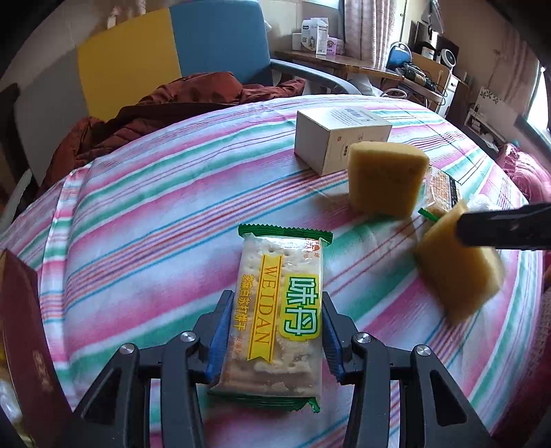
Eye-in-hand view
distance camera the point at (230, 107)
It's 329 millimeters away.
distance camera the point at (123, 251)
It's 142 millimeters away.
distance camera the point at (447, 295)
It's 114 millimeters away.
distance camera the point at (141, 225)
It's 157 millimeters away.
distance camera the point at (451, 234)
It's 107 millimeters away.
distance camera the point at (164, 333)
It's 110 millimeters away.
